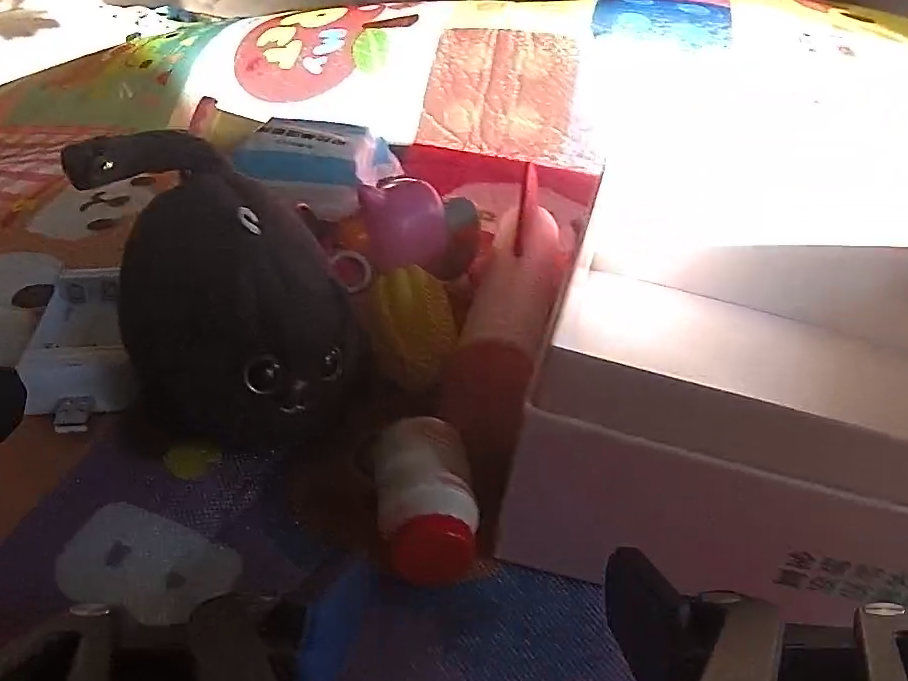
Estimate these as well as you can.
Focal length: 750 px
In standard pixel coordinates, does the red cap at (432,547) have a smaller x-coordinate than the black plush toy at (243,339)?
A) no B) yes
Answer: A
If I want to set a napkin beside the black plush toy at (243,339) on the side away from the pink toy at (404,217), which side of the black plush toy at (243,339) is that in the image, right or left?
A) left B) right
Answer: A
